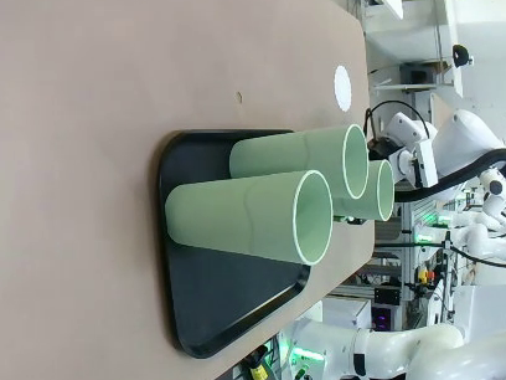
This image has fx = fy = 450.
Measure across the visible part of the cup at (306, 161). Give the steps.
Real size: about 16.9 cm
Edges: (230, 161), (367, 161)
Size in the image = 367 - 230 = 137 px
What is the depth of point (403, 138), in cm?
70.4
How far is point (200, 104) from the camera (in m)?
0.50
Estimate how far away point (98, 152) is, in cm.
37.9
